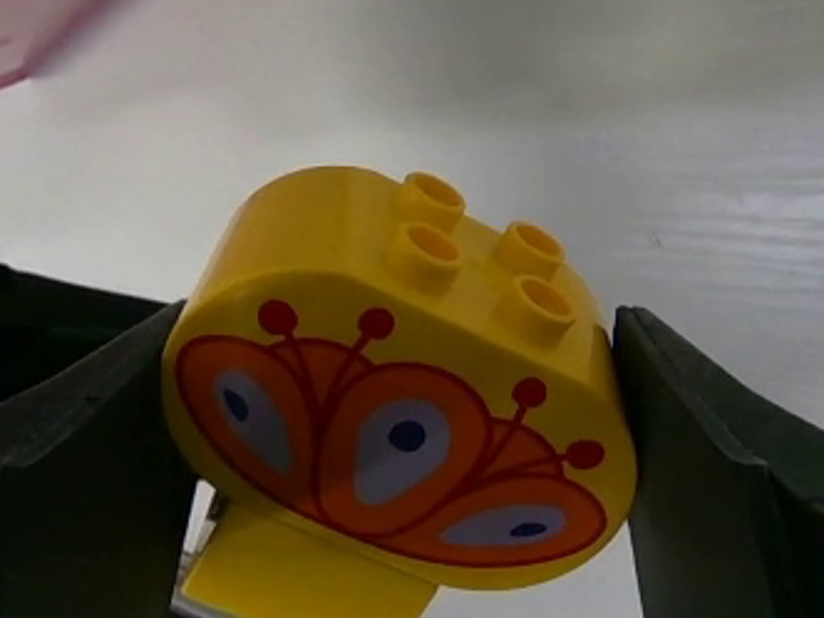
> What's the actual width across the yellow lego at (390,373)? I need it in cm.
5.4 centimeters.
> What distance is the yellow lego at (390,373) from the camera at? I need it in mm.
113 millimeters.
